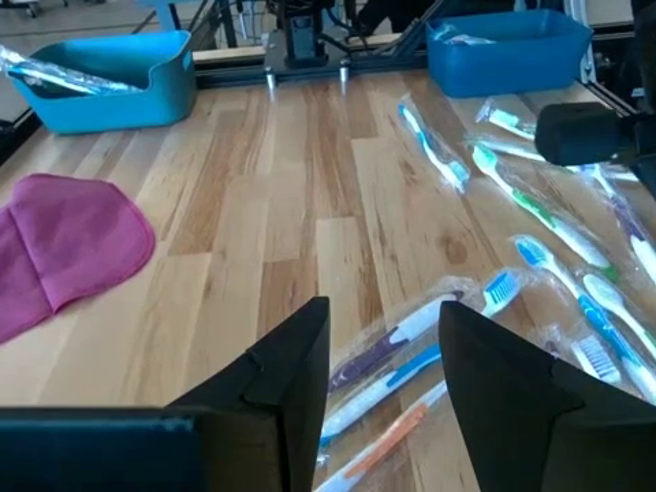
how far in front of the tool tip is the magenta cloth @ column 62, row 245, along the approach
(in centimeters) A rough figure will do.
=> Around 26 centimeters
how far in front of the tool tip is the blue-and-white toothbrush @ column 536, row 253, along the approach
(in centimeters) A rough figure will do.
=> Around 21 centimeters
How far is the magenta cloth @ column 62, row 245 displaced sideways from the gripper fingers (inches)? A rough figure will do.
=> 10 inches to the left
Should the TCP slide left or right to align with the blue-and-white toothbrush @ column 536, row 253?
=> Right
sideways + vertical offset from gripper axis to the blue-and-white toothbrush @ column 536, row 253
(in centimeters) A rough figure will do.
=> 13 centimeters to the right, 6 centimeters down
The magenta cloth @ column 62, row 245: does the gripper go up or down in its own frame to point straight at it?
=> Down
